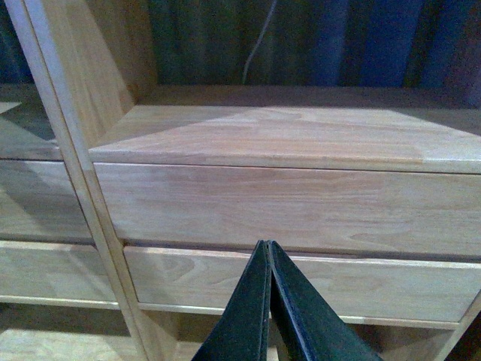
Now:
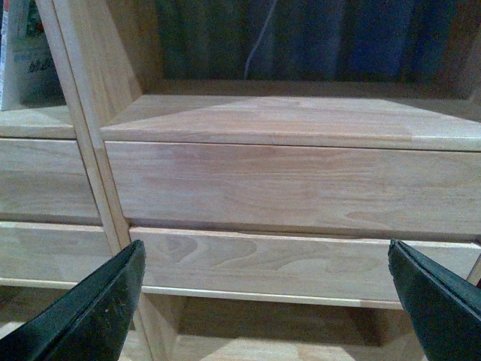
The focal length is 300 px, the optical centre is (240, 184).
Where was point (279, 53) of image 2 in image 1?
[280, 55]
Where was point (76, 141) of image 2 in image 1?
[63, 162]
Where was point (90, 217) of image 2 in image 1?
[82, 237]
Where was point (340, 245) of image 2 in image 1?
[343, 265]
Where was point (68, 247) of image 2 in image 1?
[61, 265]
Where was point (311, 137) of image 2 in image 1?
[314, 159]
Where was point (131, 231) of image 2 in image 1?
[125, 251]
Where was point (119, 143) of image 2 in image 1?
[109, 165]
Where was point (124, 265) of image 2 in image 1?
on the gripper
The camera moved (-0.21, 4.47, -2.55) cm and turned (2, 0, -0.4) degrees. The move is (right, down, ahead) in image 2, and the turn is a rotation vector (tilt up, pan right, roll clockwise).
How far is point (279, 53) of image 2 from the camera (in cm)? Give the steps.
Same point in image 1: (280, 55)
Lens distortion: small
With the camera's turn undone = (280, 55) rotated by (-2, 0, 0.4) degrees = (280, 68)
Shift in y = 68 - 53 = 15 px
Pixels from centre = 68 - 184 = -116 px
Depth = (focal length * move down - pixels from centre * move ahead) / shift = (300 * 4.47 - (-116) * (-2.55)) / 15 = (1341 - 295.8) / 15 = 1045.2 / 15 = 69.7 cm
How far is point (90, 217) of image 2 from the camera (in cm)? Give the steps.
Same point in image 1: (82, 237)
Lens distortion: small
With the camera's turn undone = (82, 237) rotated by (-2, 0, 0.4) degrees = (81, 247)
Shift in y = 247 - 217 = 30 px
Pixels from centre = 247 - 184 = 63 px
Depth = (focal length * move down - pixels from centre * move ahead) / shift = (300 * 4.47 - 63 * (-2.55)) / 30 = (1341 - (-160.65)) / 30 = 1501.65 / 30 = 50.1 cm
